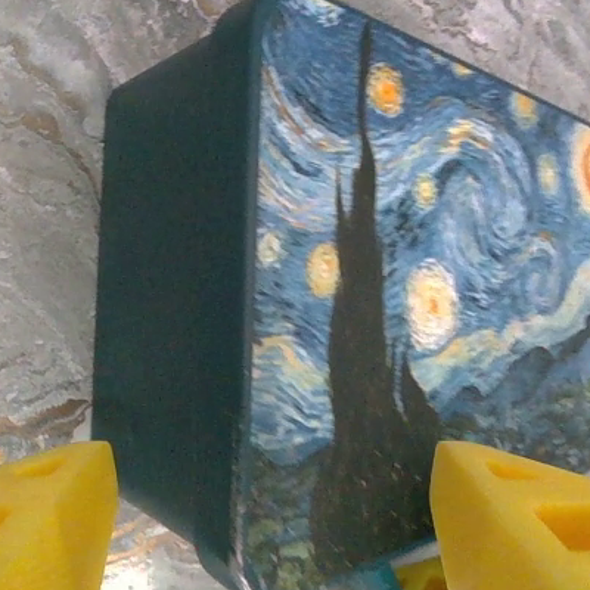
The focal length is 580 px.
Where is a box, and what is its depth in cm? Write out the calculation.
Position in the image: (354, 226)
Endpoints: (344, 577), (357, 11)
Apparent span = √((357 - 344)² + (577 - 11)²) = 566 px
Real span ≈ 12.6 cm
Depth = focal length · real span / apparent span = 580 · 12.6 / 566 = 12.9 cm
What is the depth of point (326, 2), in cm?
12.6
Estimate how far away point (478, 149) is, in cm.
16.2
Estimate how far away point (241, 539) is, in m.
0.11
